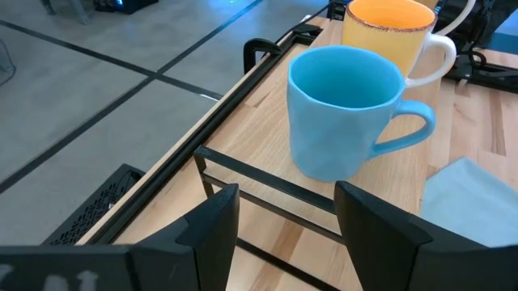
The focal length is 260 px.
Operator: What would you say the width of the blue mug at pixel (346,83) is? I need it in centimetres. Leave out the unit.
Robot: 9.6
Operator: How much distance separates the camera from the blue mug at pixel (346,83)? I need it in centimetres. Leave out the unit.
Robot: 23.5
